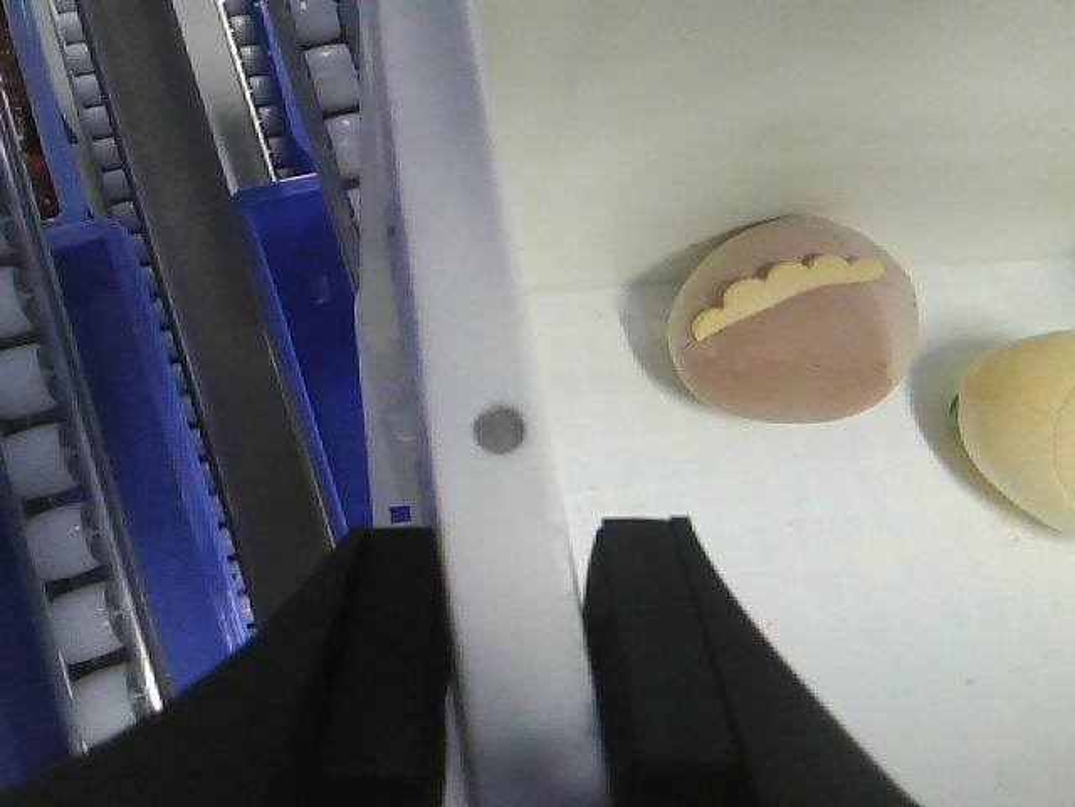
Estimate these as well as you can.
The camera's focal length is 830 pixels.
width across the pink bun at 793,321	9.2 centimeters
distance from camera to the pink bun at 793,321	29.2 centimeters
